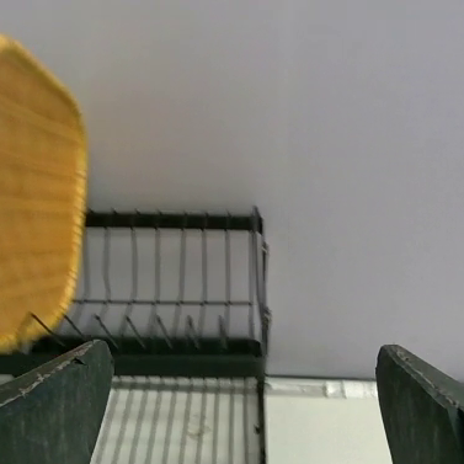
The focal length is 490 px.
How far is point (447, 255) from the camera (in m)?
0.50
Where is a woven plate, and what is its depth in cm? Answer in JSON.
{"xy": [17, 153], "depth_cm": 33.5}
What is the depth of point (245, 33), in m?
0.37
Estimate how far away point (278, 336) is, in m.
0.59
